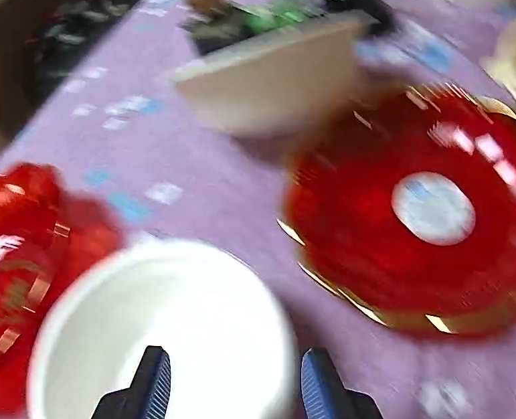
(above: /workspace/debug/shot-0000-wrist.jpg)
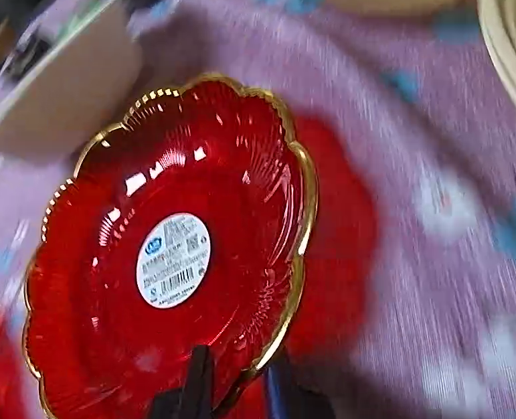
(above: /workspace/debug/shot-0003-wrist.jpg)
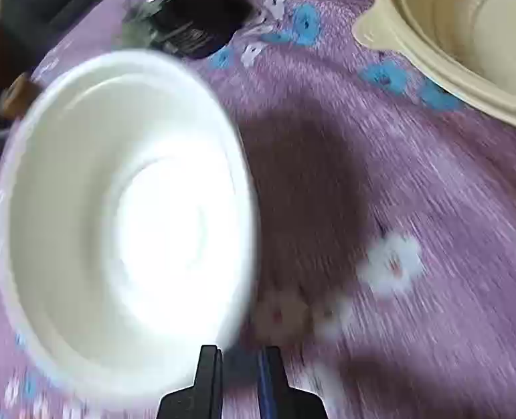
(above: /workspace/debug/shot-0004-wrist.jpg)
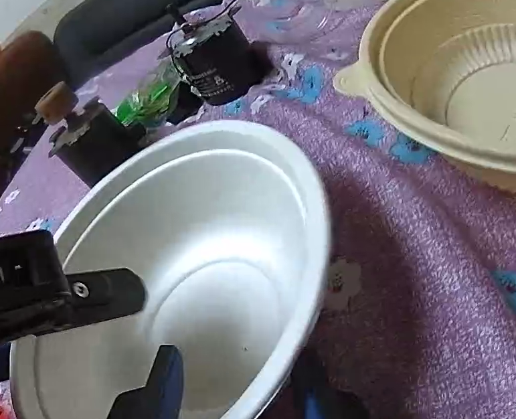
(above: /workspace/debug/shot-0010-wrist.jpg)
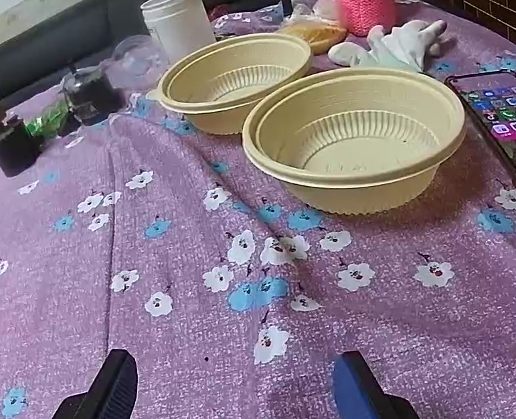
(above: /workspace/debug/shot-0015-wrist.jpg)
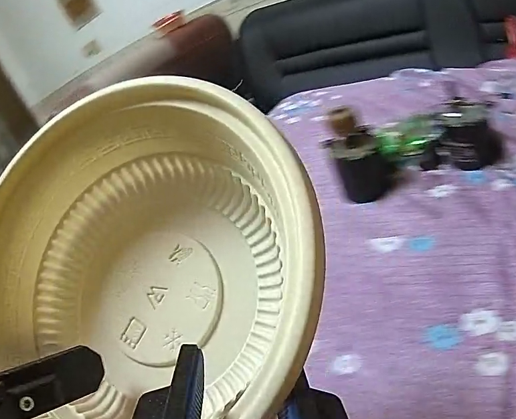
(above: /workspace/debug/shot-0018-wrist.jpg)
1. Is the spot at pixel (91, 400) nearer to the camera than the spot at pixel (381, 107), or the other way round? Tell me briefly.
The spot at pixel (91, 400), by the look of it.
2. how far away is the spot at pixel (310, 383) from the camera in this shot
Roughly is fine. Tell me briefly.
The camera is 27 centimeters from the spot at pixel (310, 383).
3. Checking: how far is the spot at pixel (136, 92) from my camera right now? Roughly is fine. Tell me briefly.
Approximately 15 centimeters.
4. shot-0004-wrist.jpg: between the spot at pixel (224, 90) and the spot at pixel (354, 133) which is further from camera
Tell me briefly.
The spot at pixel (224, 90), it's more distant.
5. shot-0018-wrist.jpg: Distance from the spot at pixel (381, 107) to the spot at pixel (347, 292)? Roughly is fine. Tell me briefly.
The distance is about 36 centimeters.
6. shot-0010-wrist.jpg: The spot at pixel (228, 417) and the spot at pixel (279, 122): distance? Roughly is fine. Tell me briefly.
18 centimeters or so.
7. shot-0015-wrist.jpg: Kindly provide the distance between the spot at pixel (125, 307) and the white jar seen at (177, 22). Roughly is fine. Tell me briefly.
Approximately 41 centimeters.
